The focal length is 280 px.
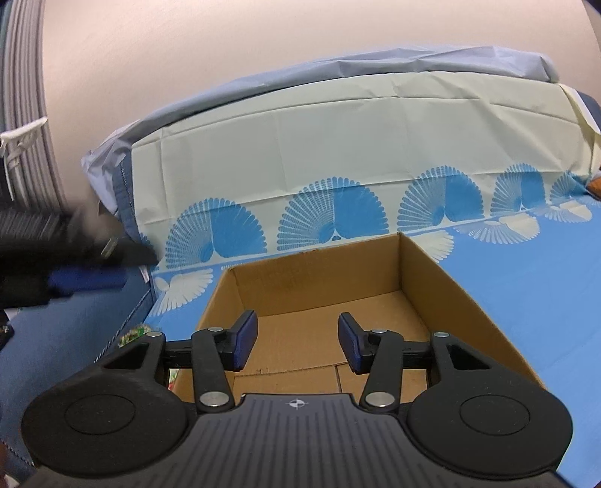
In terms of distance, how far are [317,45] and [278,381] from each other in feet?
2.754

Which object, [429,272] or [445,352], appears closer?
[445,352]

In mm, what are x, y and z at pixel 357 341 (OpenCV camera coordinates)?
(21, 33, 97)

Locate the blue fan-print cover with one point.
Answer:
(544, 300)

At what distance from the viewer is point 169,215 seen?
0.650m

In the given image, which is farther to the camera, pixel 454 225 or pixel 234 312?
pixel 454 225

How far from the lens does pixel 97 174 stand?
0.671 meters

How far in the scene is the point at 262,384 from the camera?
31.9cm

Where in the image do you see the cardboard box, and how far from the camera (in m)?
(431, 277), 0.309 m

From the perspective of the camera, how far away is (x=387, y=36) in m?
0.637

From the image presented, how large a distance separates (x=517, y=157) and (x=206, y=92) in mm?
887

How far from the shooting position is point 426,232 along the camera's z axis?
0.647m

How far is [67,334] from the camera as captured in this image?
0.334m

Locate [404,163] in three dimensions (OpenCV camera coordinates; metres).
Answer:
(0.259, -0.216, 0.625)

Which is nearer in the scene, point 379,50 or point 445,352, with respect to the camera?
point 445,352

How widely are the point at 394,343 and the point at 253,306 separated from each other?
380 mm

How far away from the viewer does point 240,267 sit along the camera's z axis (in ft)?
1.368

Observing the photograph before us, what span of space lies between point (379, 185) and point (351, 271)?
0.312 meters

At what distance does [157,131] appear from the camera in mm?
628
